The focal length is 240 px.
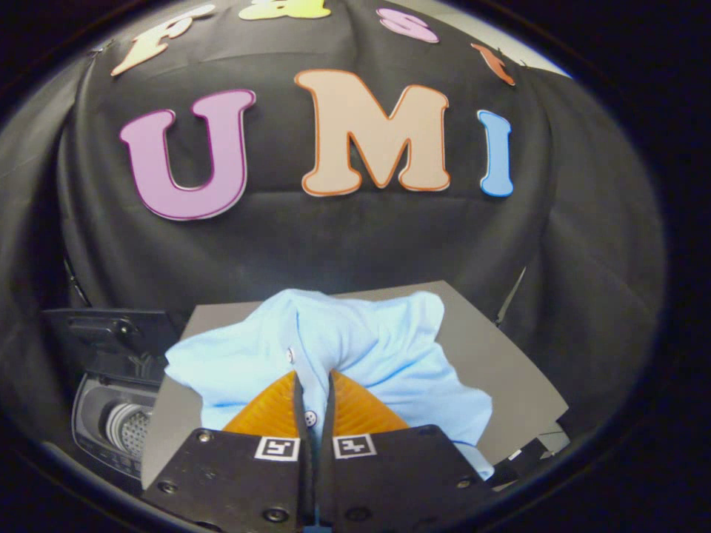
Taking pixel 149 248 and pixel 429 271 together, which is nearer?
pixel 149 248

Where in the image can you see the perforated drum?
[130, 429]

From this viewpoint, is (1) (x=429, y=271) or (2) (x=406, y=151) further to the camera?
(1) (x=429, y=271)

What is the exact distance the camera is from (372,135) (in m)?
0.358

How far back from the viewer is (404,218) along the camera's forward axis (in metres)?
0.460

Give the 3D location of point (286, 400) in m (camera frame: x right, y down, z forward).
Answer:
(-0.030, 0.073, 0.096)

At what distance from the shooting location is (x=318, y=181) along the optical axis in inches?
14.68

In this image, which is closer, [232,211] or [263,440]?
[263,440]

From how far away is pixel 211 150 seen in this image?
290 millimetres

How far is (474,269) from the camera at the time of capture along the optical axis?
0.608 meters

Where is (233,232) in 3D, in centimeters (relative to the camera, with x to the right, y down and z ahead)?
(-20.4, -7.0, 37.1)

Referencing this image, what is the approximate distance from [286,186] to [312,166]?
5.8 cm

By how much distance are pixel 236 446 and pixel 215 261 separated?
0.408 metres

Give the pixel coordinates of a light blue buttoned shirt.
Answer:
(356,355)

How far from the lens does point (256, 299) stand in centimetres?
45.1

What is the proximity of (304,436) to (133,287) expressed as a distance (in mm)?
524

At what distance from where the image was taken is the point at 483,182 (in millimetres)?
481

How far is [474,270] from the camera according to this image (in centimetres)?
61.0

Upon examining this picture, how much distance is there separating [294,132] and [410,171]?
21.9 centimetres
